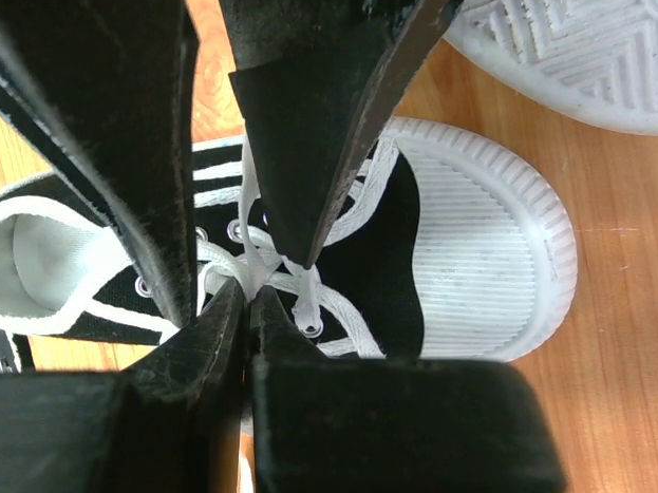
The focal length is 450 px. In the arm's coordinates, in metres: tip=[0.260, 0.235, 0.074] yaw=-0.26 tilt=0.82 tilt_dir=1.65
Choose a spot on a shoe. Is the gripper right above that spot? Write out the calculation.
Shoe: at (606, 50)
Where the gripper would land: (301, 261)
Error right in the image ≈ 0.099 m
Error up in the image ≈ 0.071 m
Image right, in the arm's axes = (cos(yaw), sin(yaw)) = (cos(-0.26), sin(-0.26)) = (0.966, -0.257)
Image up, in the arm's axes = (-sin(yaw), cos(yaw)) = (0.257, 0.966)
Move = error right × image right + error up × image up = 0.099 × (0.966, -0.257) + 0.071 × (0.257, 0.966) = (0.114, 0.043) m
New position = tip + move = (0.260, 0.235) + (0.114, 0.043) = (0.374, 0.278) m
Distance to move = √(0.114² + 0.043²) = 0.122 m
Lined up (within 0.02 m)? 0.122 ≥ 0.02, so no
